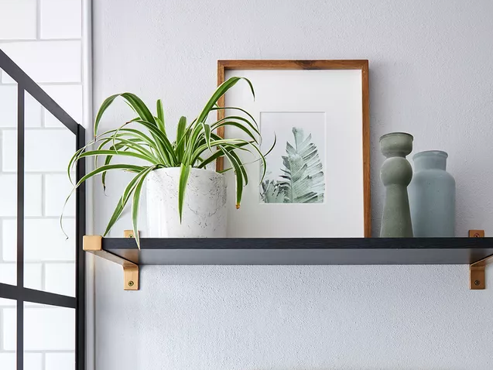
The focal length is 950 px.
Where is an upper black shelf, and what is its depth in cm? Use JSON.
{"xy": [307, 252], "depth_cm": 129.3}
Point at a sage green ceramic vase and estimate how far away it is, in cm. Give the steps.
Position in the image: (396, 185)
Opposite edges: (395, 132), (396, 238)
Size in the image = √((396 - 395)² + (238 - 132)²) = 106 px
Actual size ≈ 14.7 cm
Distance = focal length · actual size / size in the image = 950 · 14.7 / 106 = 131.7 cm
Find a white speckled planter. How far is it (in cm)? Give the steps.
Position in the image: (194, 205)
Opposite edges: (147, 202), (225, 207)
Size in the image = √((225 - 147)² + (207 - 202)²) = 78 px
Actual size ≈ 10.7 cm
Distance = focal length · actual size / size in the image = 950 · 10.7 / 78 = 130.3 cm
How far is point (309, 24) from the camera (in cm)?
142.6
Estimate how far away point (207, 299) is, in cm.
142.6
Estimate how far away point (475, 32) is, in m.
1.427
